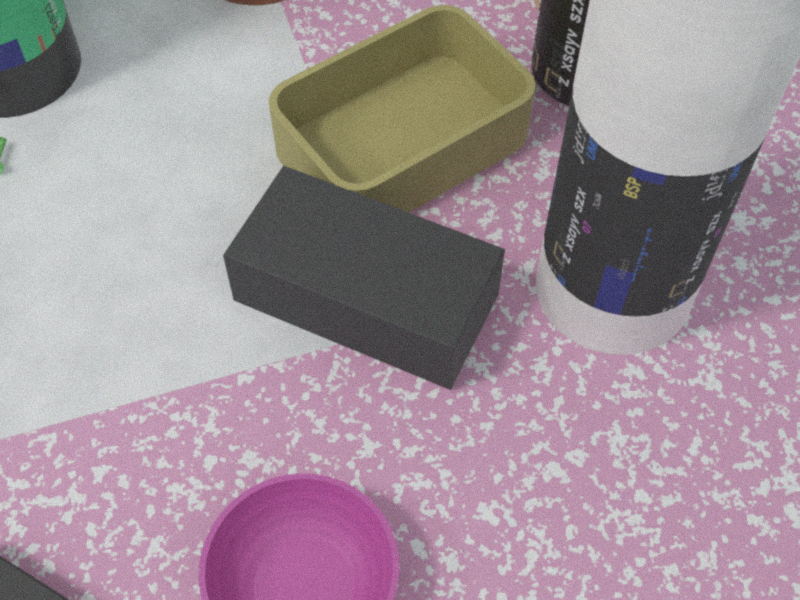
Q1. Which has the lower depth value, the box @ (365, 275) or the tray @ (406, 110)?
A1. the box

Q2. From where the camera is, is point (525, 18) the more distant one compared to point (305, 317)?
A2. yes

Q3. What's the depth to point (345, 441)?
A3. about 0.571 m

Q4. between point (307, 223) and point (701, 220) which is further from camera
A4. point (307, 223)

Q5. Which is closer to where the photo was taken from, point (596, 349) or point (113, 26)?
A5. point (596, 349)

